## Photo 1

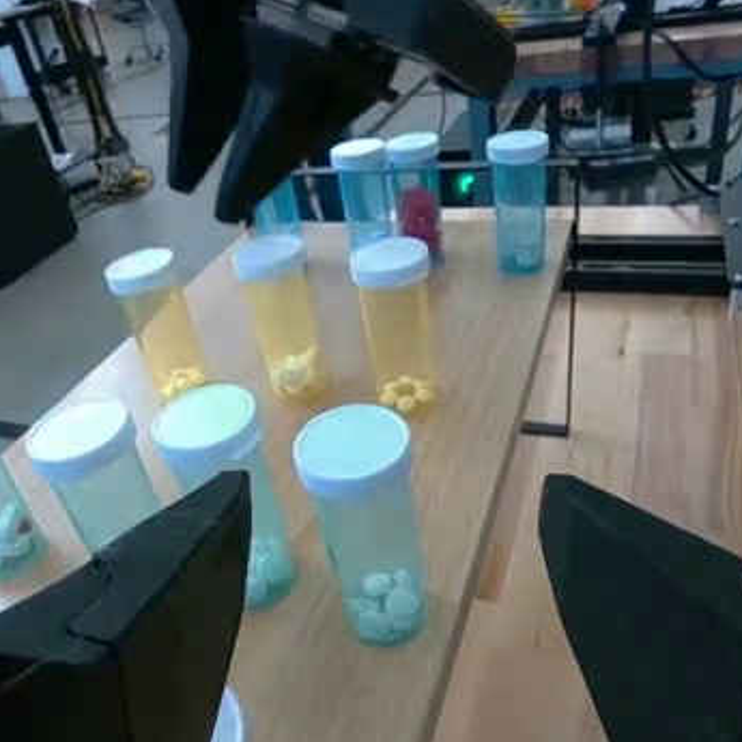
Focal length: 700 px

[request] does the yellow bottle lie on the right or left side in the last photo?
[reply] left
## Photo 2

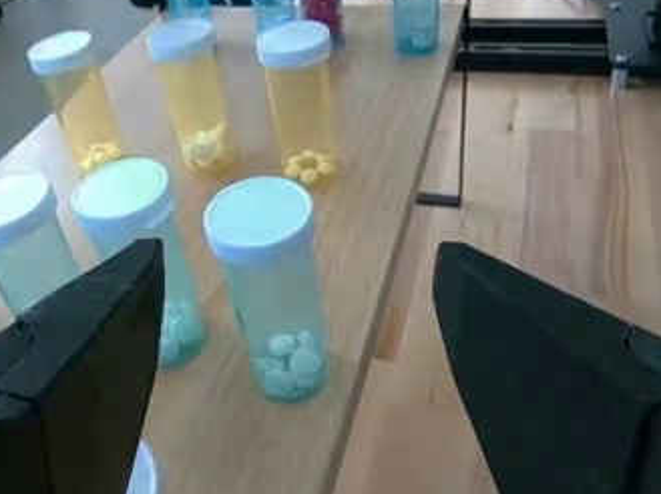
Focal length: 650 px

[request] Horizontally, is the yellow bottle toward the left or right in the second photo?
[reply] left
